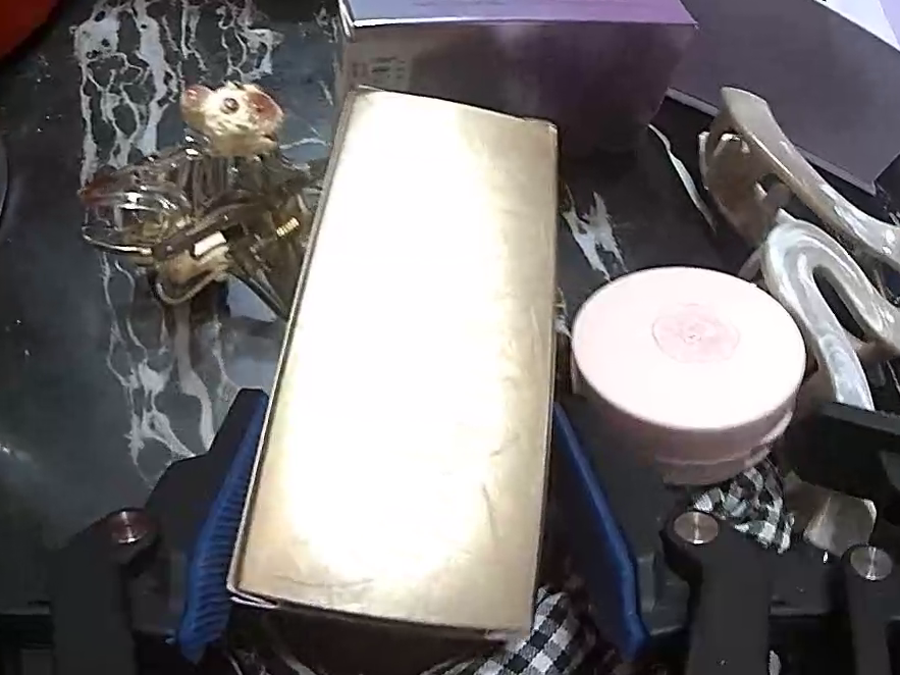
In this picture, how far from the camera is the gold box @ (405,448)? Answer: 9.0 cm
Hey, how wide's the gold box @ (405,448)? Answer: 4.3 cm
